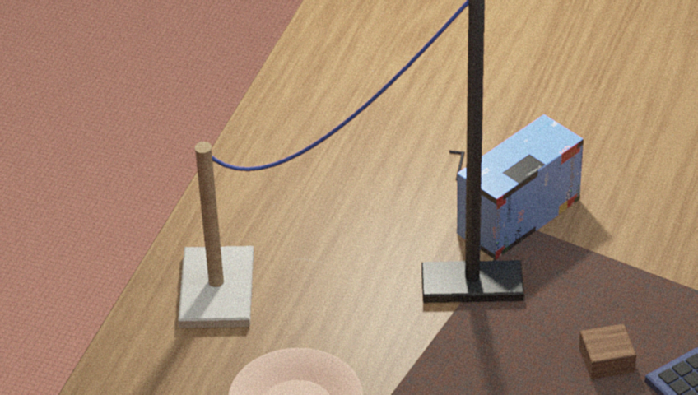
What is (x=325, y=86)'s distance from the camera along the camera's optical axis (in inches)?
107.14

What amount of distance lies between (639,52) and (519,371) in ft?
1.884

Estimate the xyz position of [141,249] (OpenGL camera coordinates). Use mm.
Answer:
(-357, -90, -3745)

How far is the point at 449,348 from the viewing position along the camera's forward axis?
93.94 inches

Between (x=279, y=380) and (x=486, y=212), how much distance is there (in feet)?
1.013

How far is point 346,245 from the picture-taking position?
2.511 m

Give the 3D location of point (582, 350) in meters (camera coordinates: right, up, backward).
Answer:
(0.254, -0.166, -2.365)

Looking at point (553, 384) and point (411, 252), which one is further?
point (411, 252)

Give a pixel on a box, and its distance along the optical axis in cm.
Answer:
(524, 184), 244.7 cm

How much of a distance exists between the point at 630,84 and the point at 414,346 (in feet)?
1.713

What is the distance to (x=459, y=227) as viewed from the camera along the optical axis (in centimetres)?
250.7

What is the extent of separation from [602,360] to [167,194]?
1.639 metres

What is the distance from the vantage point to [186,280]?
245.4 centimetres

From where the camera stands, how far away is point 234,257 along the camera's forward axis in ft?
8.131

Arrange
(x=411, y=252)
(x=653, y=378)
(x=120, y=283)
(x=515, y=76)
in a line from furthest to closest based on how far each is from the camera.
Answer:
(x=120, y=283) > (x=515, y=76) > (x=411, y=252) > (x=653, y=378)

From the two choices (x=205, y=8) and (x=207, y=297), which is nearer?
(x=207, y=297)

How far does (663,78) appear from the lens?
2.715 metres

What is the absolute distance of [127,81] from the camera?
4.081m
